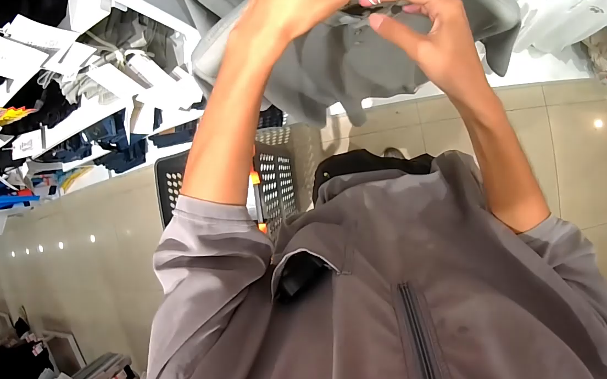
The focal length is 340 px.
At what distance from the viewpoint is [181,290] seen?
0.285 metres

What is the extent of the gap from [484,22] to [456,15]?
193 millimetres

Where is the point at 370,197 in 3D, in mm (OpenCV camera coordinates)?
(83, 10, 416)

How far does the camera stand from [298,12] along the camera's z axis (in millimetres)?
236

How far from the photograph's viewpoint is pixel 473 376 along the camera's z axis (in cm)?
18.0

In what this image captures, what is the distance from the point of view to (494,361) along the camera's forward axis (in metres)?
0.187

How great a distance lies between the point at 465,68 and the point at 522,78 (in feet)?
4.113

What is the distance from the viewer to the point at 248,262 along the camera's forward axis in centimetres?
34.1

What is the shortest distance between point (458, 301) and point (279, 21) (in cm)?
26.6

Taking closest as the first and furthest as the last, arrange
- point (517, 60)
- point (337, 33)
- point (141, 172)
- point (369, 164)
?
point (337, 33)
point (369, 164)
point (517, 60)
point (141, 172)

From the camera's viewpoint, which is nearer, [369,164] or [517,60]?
[369,164]

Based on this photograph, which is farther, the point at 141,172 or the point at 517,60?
the point at 141,172

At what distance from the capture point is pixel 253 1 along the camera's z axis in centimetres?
24.7

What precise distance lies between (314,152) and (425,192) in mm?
1104

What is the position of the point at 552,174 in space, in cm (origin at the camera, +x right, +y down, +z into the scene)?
(110.9, -7.6, 121.7)

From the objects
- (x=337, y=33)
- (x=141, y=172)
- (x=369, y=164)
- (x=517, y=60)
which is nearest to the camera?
(x=337, y=33)

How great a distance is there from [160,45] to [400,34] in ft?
2.019

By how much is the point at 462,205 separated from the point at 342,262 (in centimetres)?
18.1

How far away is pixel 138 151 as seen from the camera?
1.536 m

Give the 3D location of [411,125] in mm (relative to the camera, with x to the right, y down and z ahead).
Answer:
(453, -275, 1367)

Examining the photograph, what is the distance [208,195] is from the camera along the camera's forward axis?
0.968ft

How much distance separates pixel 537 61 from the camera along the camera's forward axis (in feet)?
3.626
